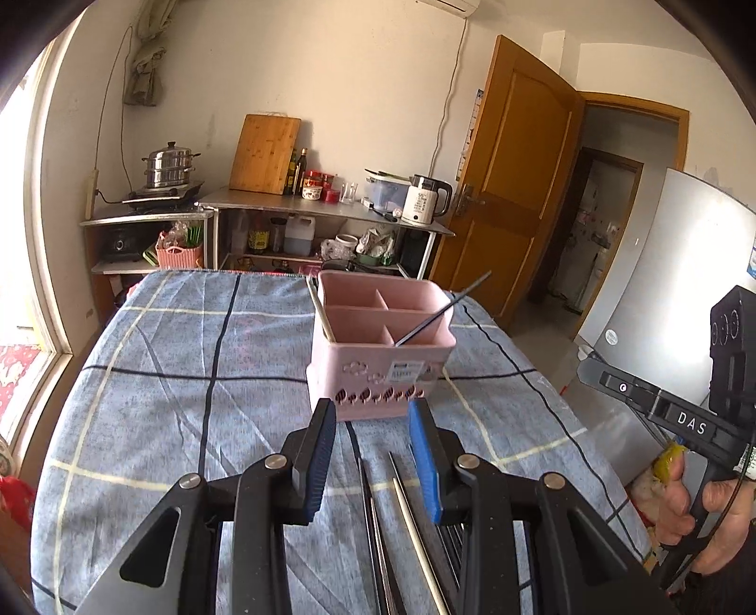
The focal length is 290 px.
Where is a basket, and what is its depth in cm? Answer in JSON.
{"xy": [174, 257], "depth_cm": 103.6}
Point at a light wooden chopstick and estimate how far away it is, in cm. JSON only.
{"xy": [418, 545], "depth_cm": 21.3}
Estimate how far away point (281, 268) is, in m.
1.598
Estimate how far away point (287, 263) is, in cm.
156.7
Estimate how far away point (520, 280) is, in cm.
179.6
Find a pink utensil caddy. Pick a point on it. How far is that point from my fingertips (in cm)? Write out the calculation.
Where the fingertips would meet: at (374, 407), depth ≈ 13.1 cm
Pink utensil caddy: at (371, 379), depth ≈ 30.5 cm
Forward = object depth − fingertip depth = 30.5 − 13.1 = 17.4 cm
Right of the fingertips ≈ -0.3 cm
Down from the fingertips ≈ 1.6 cm
Distance = √(forward² + right² + down²) = √(17.4² + (-0.3)² + 1.6²) = 17.5 cm
